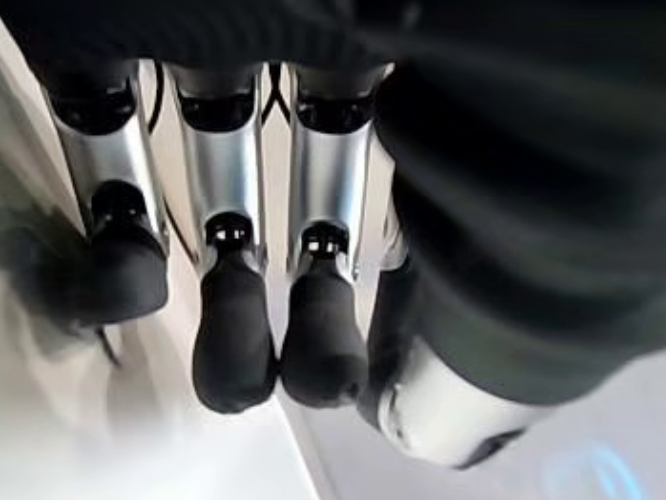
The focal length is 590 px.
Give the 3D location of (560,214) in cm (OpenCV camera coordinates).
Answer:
(2.3, -0.3, 6.4)

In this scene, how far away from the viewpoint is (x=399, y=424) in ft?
0.40

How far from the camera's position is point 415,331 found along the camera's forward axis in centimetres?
9.9

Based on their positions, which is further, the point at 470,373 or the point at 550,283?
the point at 470,373

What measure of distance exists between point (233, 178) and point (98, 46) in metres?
0.06

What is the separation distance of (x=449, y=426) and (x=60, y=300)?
81 mm

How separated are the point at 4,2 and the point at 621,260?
77 millimetres

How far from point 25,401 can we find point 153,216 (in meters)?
0.05

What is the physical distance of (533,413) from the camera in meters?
0.10

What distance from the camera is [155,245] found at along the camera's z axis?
0.418 ft

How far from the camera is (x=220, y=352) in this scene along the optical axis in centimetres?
11.6

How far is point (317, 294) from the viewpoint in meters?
0.13

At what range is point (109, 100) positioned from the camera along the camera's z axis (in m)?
0.12

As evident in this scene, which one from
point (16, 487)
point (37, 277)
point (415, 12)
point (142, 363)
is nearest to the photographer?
point (415, 12)

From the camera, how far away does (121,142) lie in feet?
0.40

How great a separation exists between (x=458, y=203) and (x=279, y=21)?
0.03 meters

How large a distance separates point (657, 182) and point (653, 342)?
28mm

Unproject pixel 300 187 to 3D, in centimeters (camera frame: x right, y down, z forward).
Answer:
(-0.7, -1.4, 14.0)

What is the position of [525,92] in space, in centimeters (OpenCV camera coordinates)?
(1.8, -1.4, 5.9)

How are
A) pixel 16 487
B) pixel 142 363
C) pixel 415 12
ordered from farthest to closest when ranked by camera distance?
pixel 142 363
pixel 16 487
pixel 415 12

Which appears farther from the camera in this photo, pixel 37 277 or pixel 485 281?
pixel 37 277

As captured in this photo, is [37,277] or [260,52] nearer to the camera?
[260,52]

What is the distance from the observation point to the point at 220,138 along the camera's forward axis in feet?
0.44
